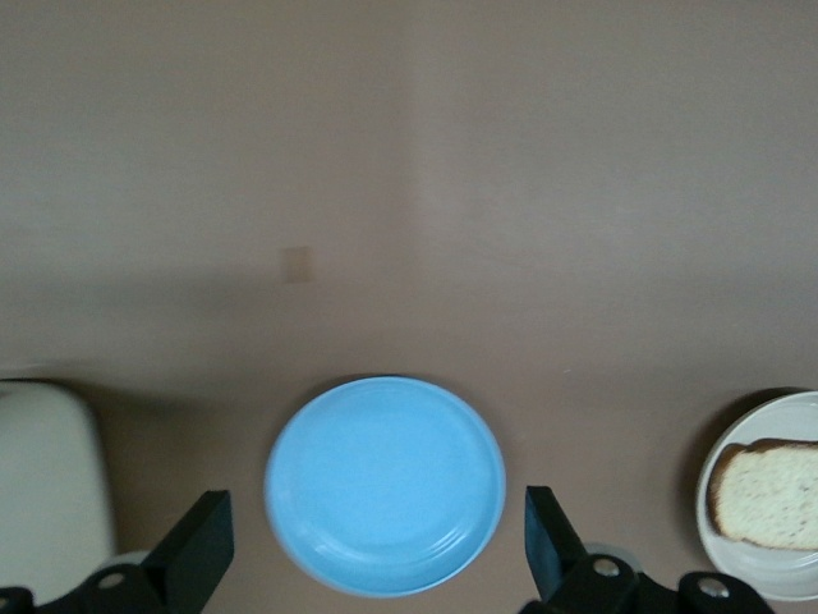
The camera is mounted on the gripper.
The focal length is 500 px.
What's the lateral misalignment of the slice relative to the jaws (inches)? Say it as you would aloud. right by thirteen inches
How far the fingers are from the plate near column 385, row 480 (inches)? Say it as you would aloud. eleven inches
